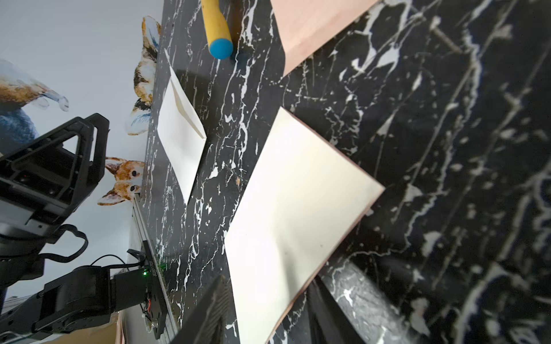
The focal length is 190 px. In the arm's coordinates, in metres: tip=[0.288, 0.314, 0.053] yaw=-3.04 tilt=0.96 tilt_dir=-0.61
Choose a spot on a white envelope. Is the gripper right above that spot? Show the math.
White envelope: pixel (180, 129)
Going straight down, the gripper lands at: (290, 274)
Offset right in the image ≈ -0.243 m
Offset up in the image ≈ 0.136 m
Image right, in the arm's axes = (cos(yaw), sin(yaw)) = (cos(-3.04), sin(-3.04)) = (-0.995, -0.101)
Image up, in the arm's axes = (-sin(yaw), cos(yaw)) = (0.101, -0.995)
Move = offset right × image right + offset up × image up = -0.243 × (-0.995, -0.101) + 0.136 × (0.101, -0.995) = (0.256, -0.111) m
Target = tip + move = (0.288, 0.314) + (0.256, -0.111) = (0.544, 0.203) m
Length of the move = √(0.256² + (-0.111)²) = 0.279 m
Lined up (within 0.02 m)? 0.279 ≥ 0.02, so no
